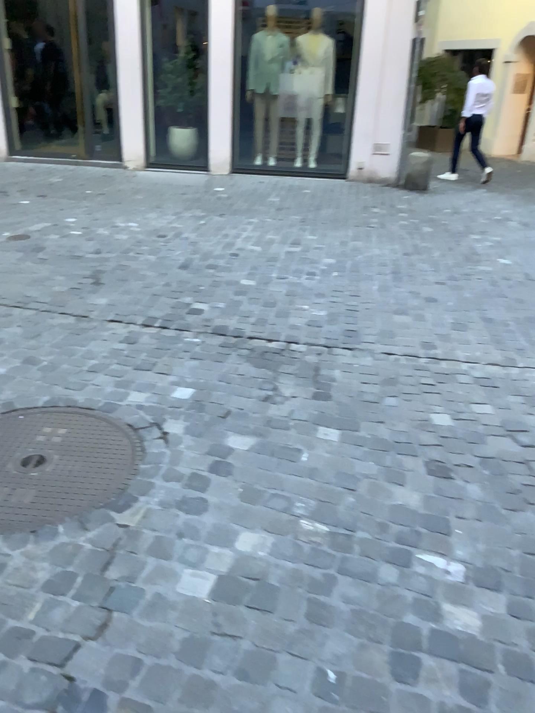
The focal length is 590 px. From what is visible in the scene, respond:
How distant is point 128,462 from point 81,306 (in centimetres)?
168

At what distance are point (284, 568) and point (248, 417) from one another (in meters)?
0.84

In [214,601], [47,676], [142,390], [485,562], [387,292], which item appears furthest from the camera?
[387,292]

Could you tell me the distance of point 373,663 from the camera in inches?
56.9

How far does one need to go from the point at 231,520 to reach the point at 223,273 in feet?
8.41

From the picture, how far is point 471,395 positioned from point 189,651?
5.99 ft

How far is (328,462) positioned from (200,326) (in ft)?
4.63

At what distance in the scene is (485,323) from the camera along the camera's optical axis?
3625mm

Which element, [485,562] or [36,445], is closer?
[485,562]

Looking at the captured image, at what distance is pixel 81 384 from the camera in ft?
8.78

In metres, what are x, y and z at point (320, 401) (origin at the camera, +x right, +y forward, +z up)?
(0.24, 2.65, -0.23)

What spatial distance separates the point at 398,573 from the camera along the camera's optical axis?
172 cm

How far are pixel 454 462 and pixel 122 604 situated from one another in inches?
52.0

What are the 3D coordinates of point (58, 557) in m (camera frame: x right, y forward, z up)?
(-0.60, 1.71, -0.60)

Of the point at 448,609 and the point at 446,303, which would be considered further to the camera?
the point at 446,303

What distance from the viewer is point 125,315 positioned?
3.47 metres

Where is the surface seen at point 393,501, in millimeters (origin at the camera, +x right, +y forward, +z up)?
(432, 2029, -521)

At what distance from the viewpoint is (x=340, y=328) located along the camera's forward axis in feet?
11.3

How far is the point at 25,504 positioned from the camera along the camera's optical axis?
1915 mm

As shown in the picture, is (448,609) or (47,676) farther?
(448,609)

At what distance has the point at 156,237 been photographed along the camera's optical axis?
193 inches

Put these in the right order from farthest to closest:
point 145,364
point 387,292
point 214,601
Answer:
point 387,292 → point 145,364 → point 214,601

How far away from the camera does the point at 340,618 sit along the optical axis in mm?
1562
